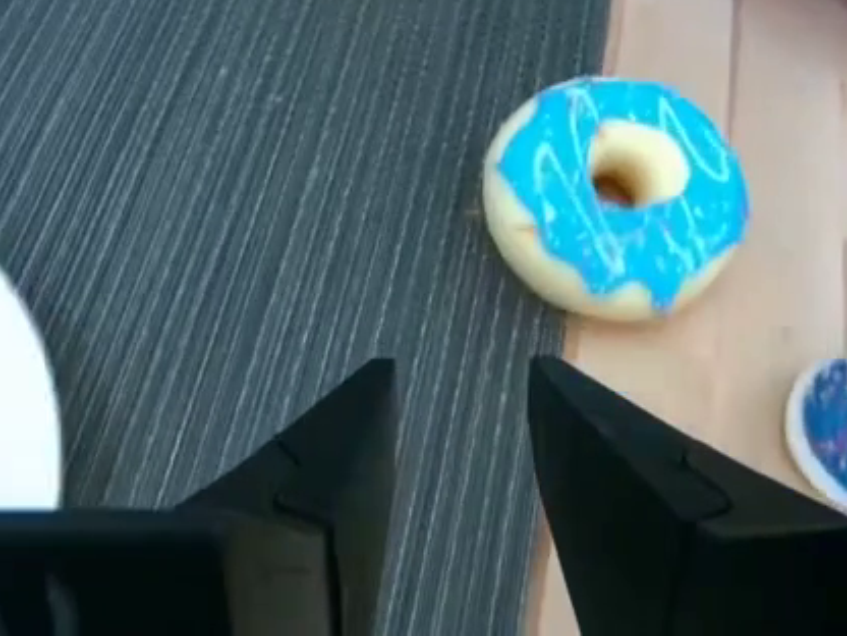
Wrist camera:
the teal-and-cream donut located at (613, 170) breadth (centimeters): 7.7
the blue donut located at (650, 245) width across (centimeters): 7.3
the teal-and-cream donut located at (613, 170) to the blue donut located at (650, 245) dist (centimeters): 2.9
